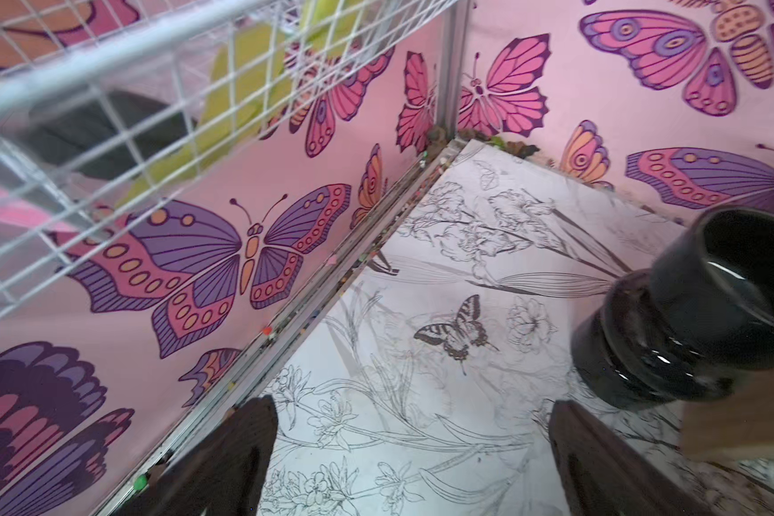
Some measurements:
the black pot at [721, 308] lateral displacement (centimetres; positive means right)	17.6
measured depth of the black pot at [721, 308] (centimetres)	17.1
